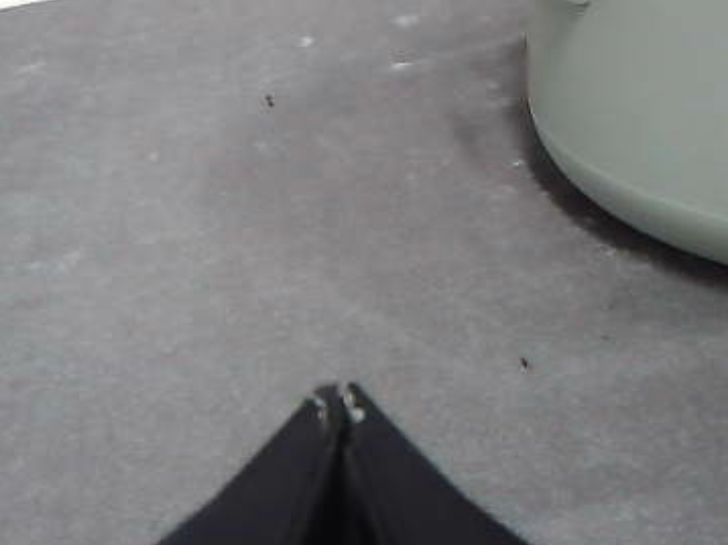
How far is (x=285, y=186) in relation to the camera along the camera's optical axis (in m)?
0.445

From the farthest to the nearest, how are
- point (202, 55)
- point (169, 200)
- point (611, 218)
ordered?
1. point (202, 55)
2. point (169, 200)
3. point (611, 218)

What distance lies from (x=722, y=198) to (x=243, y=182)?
0.231m

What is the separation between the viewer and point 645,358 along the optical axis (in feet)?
1.024

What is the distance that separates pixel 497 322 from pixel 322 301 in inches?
2.75

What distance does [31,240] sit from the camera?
43.5cm

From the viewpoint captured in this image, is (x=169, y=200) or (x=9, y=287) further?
(x=169, y=200)

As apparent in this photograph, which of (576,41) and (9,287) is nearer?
(576,41)

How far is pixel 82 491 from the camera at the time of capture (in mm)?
301

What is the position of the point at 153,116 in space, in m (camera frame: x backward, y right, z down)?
(-0.533, -0.123, -0.091)

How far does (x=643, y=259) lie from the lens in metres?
0.356

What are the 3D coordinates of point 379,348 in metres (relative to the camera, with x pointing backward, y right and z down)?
(-0.337, 0.006, 0.028)

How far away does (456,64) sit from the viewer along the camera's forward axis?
525 millimetres

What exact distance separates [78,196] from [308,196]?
123mm

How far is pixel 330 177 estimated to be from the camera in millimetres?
444

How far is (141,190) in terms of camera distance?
462 mm

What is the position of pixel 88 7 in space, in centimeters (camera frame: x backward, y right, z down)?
(-71.8, -21.8, -21.0)

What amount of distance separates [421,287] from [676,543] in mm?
140

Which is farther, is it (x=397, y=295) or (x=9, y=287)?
(x=9, y=287)

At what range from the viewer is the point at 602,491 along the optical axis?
27.2 centimetres

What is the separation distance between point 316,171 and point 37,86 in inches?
9.95

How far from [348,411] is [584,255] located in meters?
0.259

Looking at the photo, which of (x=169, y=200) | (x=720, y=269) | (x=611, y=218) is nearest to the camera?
(x=720, y=269)
